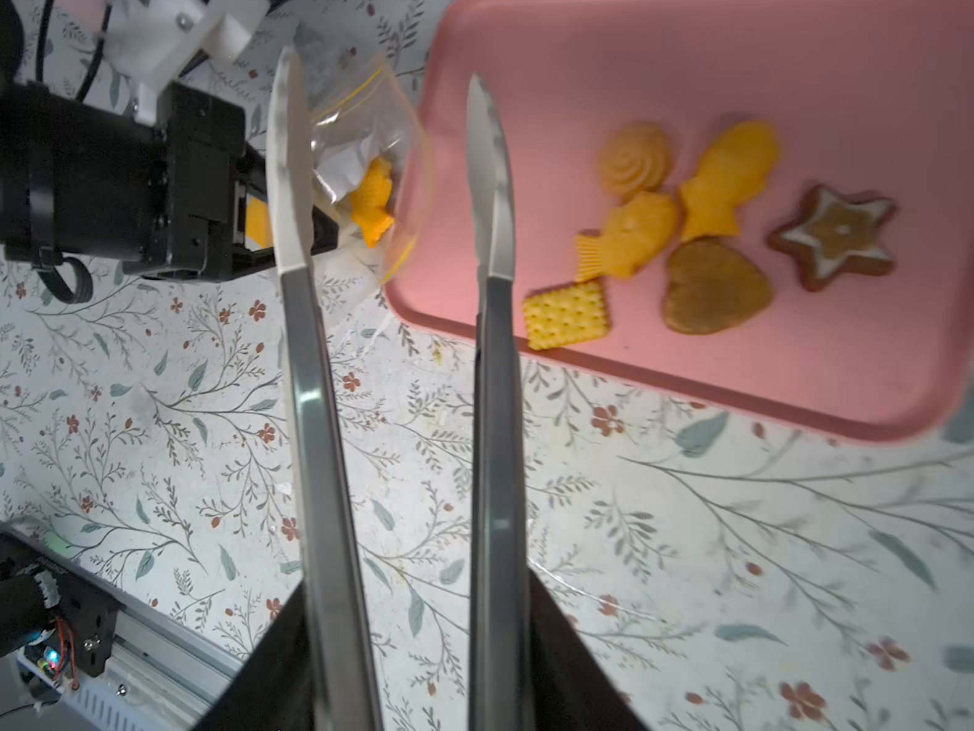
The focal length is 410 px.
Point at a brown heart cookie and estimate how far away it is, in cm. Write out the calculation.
Pixel: (721, 290)
Edges: (697, 240), (726, 328)
Size in the image = sqrt((726 - 697)^2 + (328 - 240)^2) = 93 px
Actual size: about 4.7 cm
Depth = focal length * actual size / size in the image = 410 * 4.7 / 93 = 20.7 cm
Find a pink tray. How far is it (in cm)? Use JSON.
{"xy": [889, 82], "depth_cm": 20.9}
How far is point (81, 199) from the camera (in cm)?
15.0
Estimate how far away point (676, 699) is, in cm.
23.7
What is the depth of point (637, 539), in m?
0.246
